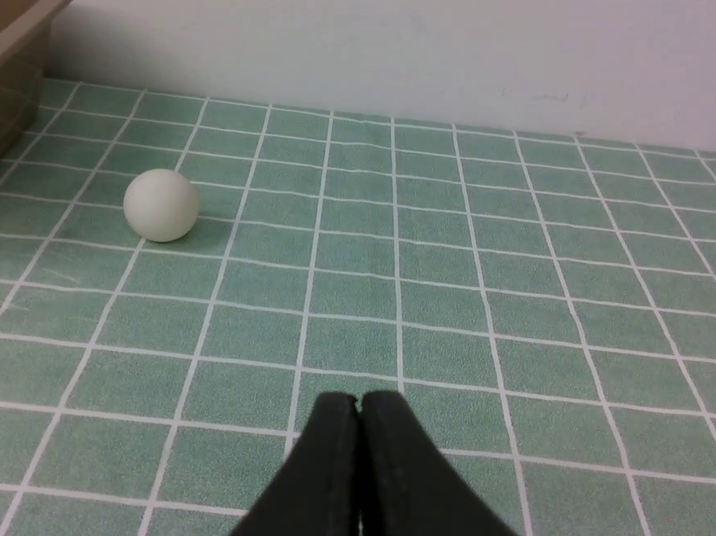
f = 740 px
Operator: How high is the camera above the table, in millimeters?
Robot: Roughly 242 millimetres
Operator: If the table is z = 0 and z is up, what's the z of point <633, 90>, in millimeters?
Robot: Roughly 45 millimetres
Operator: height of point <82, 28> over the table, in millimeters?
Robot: Roughly 41 millimetres
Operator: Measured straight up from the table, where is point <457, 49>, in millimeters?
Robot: Roughly 61 millimetres
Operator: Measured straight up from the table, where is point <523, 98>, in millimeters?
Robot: Roughly 28 millimetres
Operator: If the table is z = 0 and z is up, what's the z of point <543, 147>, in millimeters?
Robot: Roughly 0 millimetres
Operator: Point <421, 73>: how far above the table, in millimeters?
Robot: Roughly 38 millimetres
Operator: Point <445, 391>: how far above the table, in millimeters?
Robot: Roughly 0 millimetres
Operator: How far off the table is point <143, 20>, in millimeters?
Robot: Roughly 53 millimetres
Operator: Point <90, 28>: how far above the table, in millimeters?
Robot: Roughly 42 millimetres
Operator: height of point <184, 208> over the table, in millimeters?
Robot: Roughly 25 millimetres
